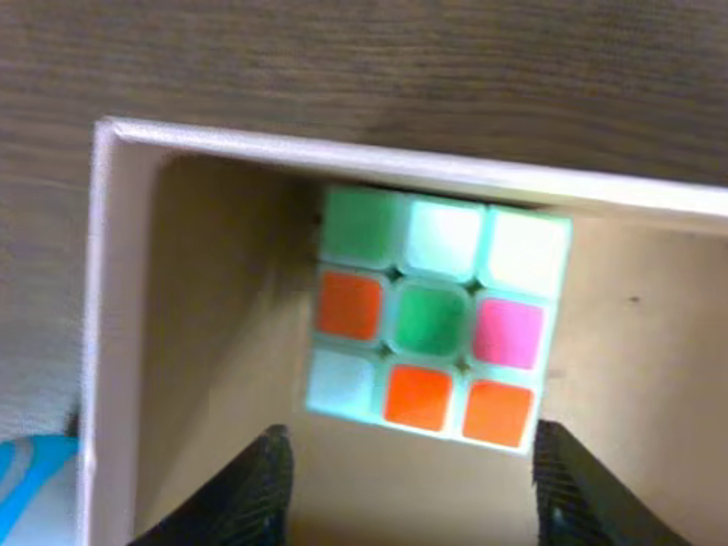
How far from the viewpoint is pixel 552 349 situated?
0.165 meters

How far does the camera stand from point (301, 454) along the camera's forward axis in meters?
0.189

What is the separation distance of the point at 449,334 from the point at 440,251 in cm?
2.0

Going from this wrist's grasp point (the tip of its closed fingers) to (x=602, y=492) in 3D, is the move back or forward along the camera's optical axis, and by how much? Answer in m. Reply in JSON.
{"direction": "back", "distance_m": 0.029}

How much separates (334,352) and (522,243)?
51mm

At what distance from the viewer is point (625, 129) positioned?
15.3cm

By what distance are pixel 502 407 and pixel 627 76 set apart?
0.114 m

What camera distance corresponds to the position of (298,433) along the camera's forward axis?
7.40 inches

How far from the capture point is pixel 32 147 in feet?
0.657

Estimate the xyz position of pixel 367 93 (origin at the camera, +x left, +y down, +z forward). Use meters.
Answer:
(-0.002, -0.062, 0.169)

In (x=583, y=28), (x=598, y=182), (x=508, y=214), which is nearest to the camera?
(x=598, y=182)

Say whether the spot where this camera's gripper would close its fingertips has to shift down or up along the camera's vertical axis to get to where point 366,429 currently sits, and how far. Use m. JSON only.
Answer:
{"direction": "down", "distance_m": 0.024}

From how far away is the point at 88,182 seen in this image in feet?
0.648

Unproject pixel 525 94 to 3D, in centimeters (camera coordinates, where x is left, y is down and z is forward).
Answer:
(-5.3, -5.9, 15.8)

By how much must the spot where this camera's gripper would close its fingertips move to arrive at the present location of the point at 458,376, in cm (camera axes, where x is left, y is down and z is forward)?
(-1.6, -1.0, 2.1)

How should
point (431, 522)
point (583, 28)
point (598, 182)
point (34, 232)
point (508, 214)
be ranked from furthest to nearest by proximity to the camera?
point (34, 232), point (431, 522), point (583, 28), point (508, 214), point (598, 182)

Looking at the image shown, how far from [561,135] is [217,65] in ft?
0.405

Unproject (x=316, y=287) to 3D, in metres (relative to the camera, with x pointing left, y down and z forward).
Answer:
(0.011, 0.003, 0.119)

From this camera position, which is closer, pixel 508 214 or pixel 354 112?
pixel 508 214

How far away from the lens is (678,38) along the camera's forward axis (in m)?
0.146

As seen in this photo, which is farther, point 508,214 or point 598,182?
point 508,214

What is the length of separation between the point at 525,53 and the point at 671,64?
0.046 meters

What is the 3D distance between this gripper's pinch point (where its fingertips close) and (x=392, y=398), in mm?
25

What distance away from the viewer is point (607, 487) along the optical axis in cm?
6.7

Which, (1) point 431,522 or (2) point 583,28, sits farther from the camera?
(1) point 431,522

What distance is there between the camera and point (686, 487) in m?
0.162

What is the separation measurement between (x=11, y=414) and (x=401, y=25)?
22.2cm
